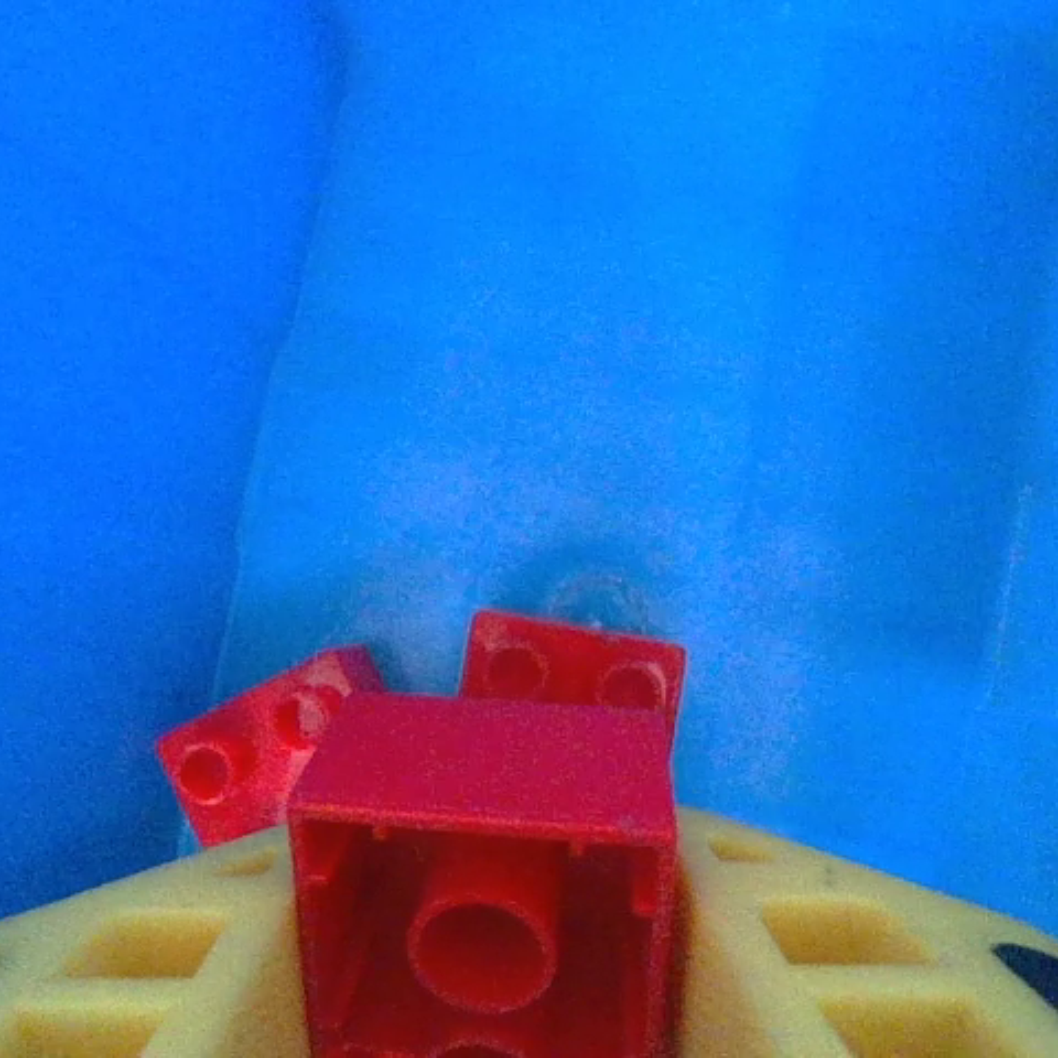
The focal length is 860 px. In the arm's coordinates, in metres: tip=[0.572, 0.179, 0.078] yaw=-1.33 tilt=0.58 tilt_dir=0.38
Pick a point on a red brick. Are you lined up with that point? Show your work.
Red brick: pixel (486, 847)
Spot straight below the gripper: (493, 855)
Error right in the image ≈ 0.001 m
Error up in the image ≈ 0.005 m
Image right, in the arm's axes = (cos(yaw), sin(yaw)) = (cos(-1.33), sin(-1.33)) = (0.238, -0.971)
Image up, in the arm's axes = (-sin(yaw), cos(yaw)) = (0.971, 0.238)
Move = error right × image right + error up × image up = 0.001 × (0.238, -0.971) + 0.005 × (0.971, 0.238) = (0.005, 0.000) m
Goal = tip + move = (0.572, 0.179) + (0.005, 0.000) = (0.577, 0.179) m
Length of the move = √(0.005² + 0.000²) = 0.005 m
Lined up (within 0.02 m)? 0.005 < 0.02, so yes
